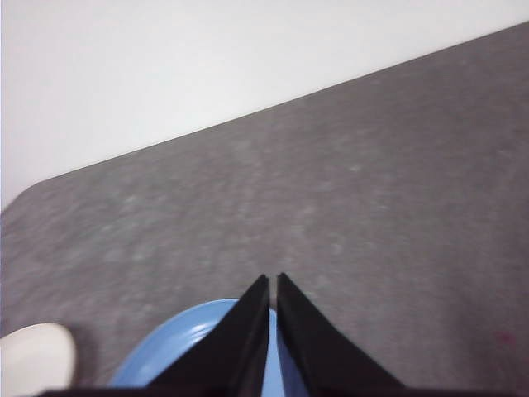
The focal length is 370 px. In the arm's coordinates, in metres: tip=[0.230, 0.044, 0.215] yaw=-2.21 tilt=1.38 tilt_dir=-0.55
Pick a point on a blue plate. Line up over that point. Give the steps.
Blue plate: at (178, 334)
Spot straight below the gripper: below the image
Error right in the image: about -0.181 m
Error up in the image: about 0.152 m
Image right, in the arm's axes = (cos(yaw), sin(yaw)) = (cos(-2.21), sin(-2.21)) = (-0.597, -0.803)
Image up, in the arm's axes = (-sin(yaw), cos(yaw)) = (0.803, -0.597)
Move = error right * image right + error up * image up = -0.181 * (-0.597, -0.803) + 0.152 * (0.803, -0.597) = (0.230, 0.055) m
Goal = tip + move = (0.230, 0.044) + (0.230, 0.055) = (0.460, 0.099) m
Distance to move = sqrt(0.230^2 + 0.055^2) = 0.236 m
Lined up to begin with (within 0.02 m)? 0.236 >= 0.02, so no
